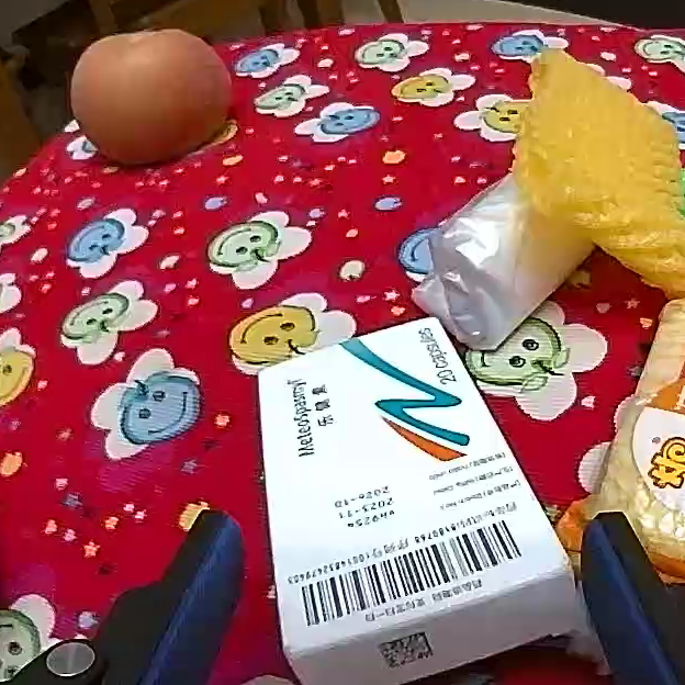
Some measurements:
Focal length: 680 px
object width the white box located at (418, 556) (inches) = 1.9
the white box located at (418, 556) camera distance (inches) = 4.4
